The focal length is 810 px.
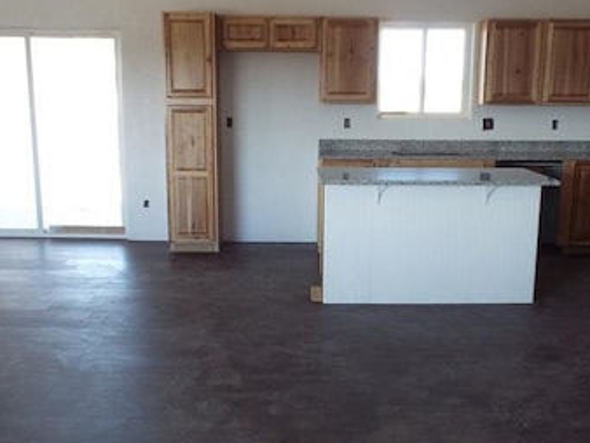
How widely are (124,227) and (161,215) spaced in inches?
16.5

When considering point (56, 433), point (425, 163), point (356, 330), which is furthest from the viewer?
point (425, 163)

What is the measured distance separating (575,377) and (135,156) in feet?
16.9

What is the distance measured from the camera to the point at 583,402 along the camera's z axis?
4172 millimetres

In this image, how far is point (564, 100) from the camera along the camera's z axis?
7.84 metres

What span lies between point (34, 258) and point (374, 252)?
11.1 ft

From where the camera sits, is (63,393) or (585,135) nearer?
(63,393)

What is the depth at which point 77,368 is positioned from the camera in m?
4.63

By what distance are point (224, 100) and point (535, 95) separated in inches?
119

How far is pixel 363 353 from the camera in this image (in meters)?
4.93

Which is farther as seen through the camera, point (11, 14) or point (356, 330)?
point (11, 14)

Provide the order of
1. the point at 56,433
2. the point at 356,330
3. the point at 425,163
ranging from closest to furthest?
the point at 56,433 → the point at 356,330 → the point at 425,163

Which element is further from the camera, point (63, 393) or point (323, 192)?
point (323, 192)

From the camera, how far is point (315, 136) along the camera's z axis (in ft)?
27.0

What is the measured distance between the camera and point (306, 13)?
7.99 meters

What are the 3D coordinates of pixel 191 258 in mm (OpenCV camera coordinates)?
(-975, 358, 7598)

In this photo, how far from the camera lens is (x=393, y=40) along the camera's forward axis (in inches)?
321

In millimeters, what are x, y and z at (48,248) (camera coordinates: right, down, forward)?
(-2434, 273, 8001)

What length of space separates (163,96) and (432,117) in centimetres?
268

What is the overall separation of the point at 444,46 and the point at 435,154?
1.08 meters

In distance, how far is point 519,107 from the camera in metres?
8.16

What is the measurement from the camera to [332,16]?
310 inches

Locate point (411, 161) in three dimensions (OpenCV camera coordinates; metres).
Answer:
(1.10, -0.56, 7.72)
